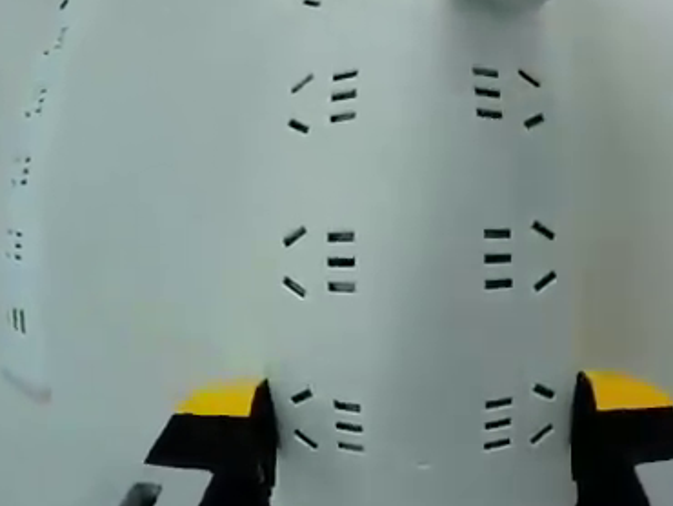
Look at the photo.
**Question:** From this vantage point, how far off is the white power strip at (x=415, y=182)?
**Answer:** approx. 8.8 centimetres

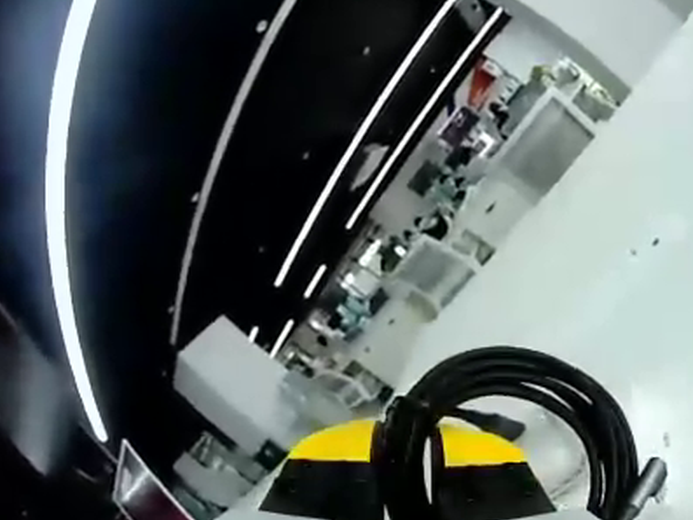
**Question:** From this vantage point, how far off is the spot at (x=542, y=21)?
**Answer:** approx. 199.3 centimetres

